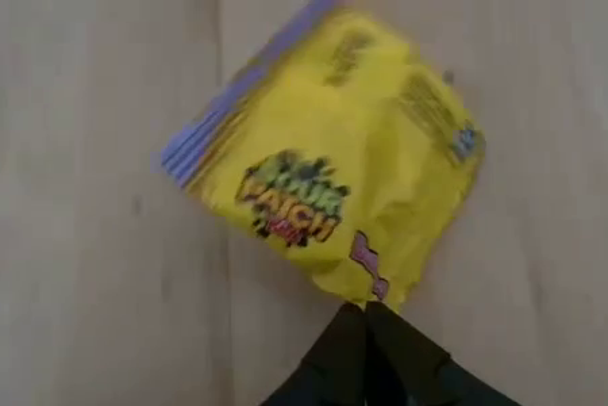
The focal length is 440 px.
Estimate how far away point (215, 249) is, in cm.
12.7
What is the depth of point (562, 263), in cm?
13.9
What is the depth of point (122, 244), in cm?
12.4
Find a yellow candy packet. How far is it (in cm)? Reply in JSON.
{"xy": [328, 154], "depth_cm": 10.2}
